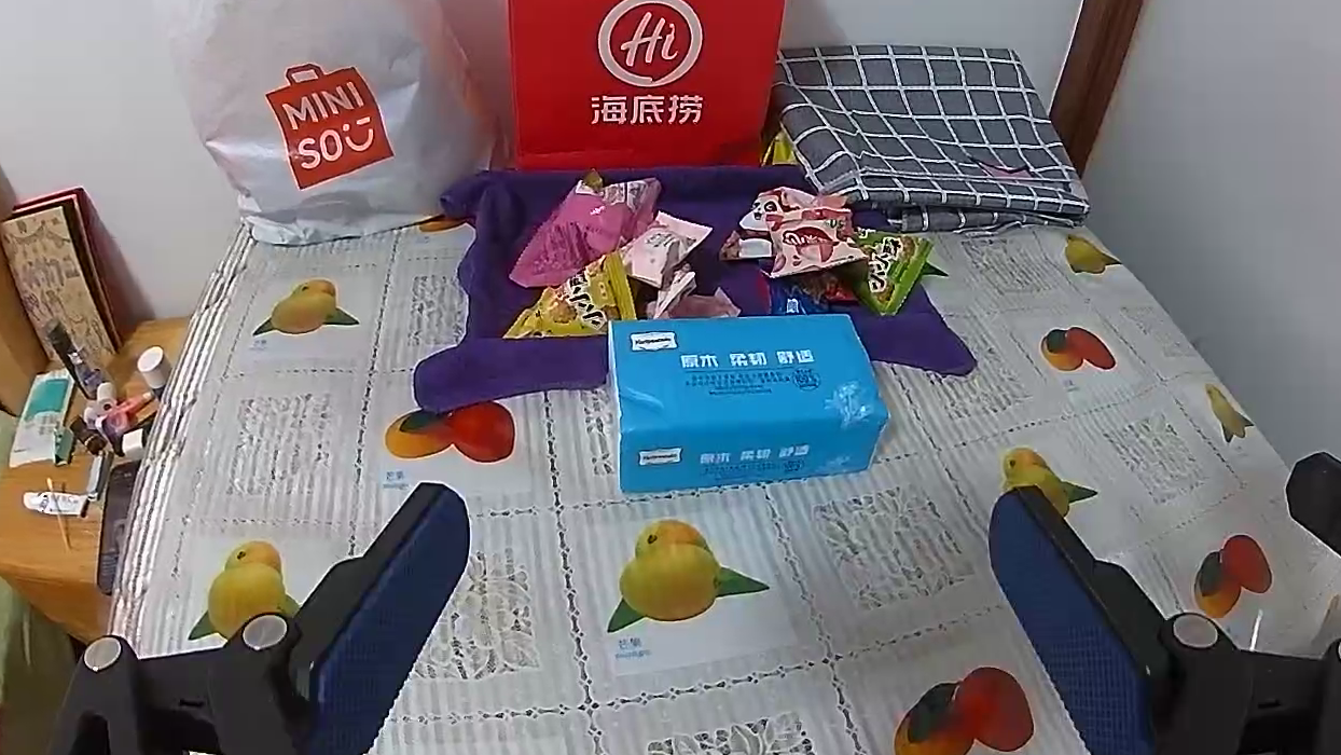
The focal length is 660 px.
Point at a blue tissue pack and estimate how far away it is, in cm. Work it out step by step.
Location: (719, 401)
Endpoints: (617, 408), (877, 388)
Size in the image = sqrt((877 - 617)^2 + (408 - 388)^2) = 261 px
Real size ≈ 14.8 cm
Distance from the camera = focal length * real size / size in the image = 660 * 14.8 / 261 = 37.4 cm
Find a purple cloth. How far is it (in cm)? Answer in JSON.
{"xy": [503, 206], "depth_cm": 51.7}
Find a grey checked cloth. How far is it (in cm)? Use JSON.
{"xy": [941, 133], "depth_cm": 66.2}
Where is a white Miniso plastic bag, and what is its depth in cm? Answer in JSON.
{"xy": [323, 74], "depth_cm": 40.4}
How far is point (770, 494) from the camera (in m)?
0.38
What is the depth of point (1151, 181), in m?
0.70
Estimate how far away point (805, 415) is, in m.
0.36
